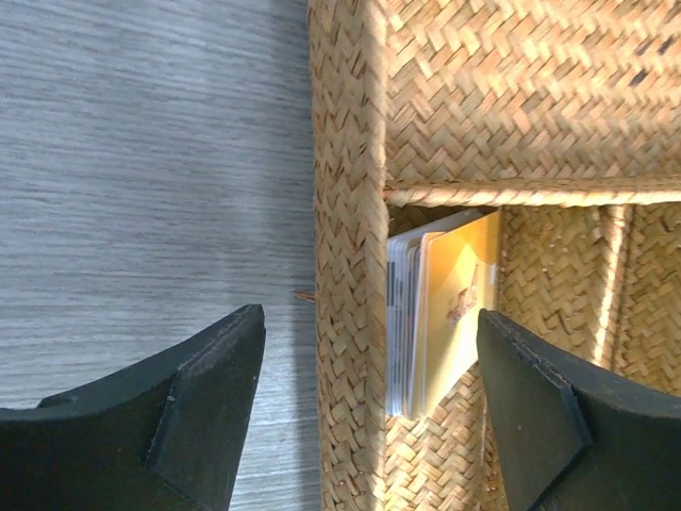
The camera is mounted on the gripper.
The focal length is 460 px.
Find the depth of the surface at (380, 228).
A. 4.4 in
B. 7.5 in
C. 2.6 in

A

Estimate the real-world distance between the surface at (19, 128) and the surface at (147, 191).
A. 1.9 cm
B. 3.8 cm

B

